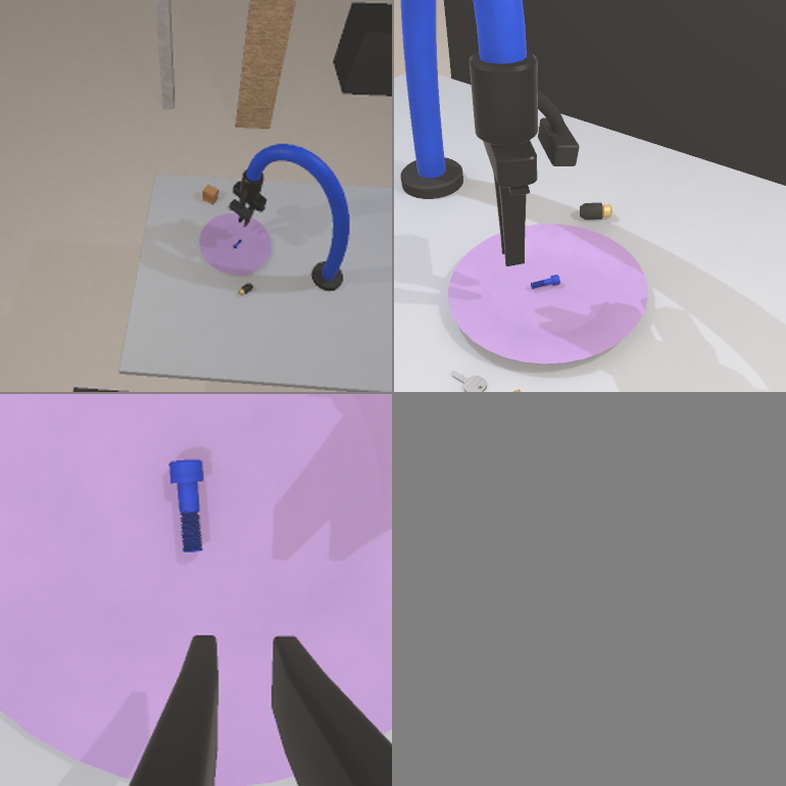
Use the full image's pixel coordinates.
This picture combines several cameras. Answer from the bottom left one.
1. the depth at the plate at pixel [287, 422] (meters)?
0.172 m.
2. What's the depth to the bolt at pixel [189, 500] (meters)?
0.170 m.
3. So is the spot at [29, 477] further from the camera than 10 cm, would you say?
Yes.
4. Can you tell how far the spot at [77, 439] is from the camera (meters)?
0.175 m.
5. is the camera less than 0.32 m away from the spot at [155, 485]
Yes.
